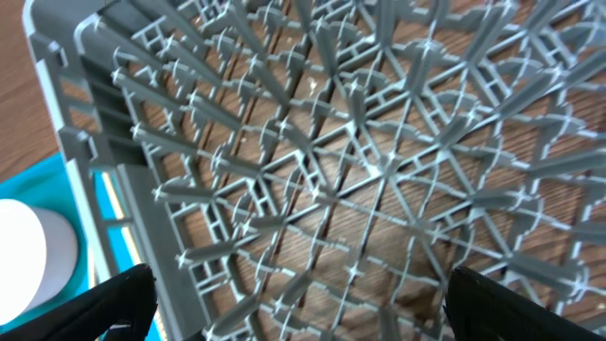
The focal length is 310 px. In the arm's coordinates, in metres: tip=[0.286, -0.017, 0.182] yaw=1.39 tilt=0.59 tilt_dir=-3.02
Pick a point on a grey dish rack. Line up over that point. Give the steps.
Grey dish rack: at (154, 32)
Spot straight below the gripper: (341, 234)
Gap right in the picture ≈ -0.202 m
Gap up in the picture ≈ 0.215 m
Picture right, in the arm's axes = (cos(yaw), sin(yaw)) = (cos(1.39), sin(1.39)) = (0.180, 0.984)
Picture up, in the arm's axes = (-sin(yaw), cos(yaw)) = (-0.984, 0.180)
Move = gap right × picture right + gap up × picture up = -0.202 × (0.180, 0.984) + 0.215 × (-0.984, 0.180) = (-0.248, -0.160) m
Target = tip + move = (0.286, -0.017) + (-0.248, -0.160) = (0.038, -0.177) m
Distance to move = √((-0.248)² + (-0.160)²) = 0.295 m
Lined up to begin with (within 0.02 m)? 0.295 ≥ 0.02, so no
